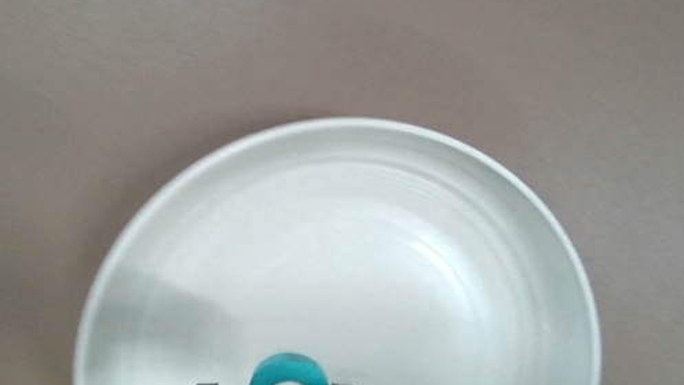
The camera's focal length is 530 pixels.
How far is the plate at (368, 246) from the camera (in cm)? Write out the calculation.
Actual span ≈ 18.7 cm
Opposite edges: (94, 284), (597, 323)
Apparent span = √((597 − 94)² + (323 − 284)²) = 505 px
Depth = focal length × actual span / apparent span = 530 × 18.7 / 505 = 19.6 cm
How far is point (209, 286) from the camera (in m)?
0.209
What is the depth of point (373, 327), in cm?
21.8
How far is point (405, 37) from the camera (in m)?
0.209
